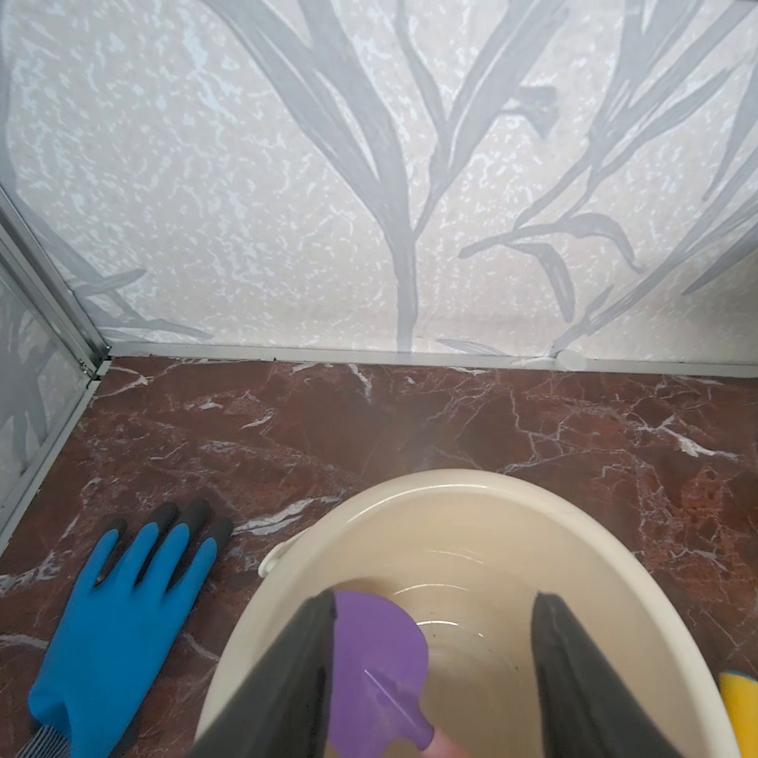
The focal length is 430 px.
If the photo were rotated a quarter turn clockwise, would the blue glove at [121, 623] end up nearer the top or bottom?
top

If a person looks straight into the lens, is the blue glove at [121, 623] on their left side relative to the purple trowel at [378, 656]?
no

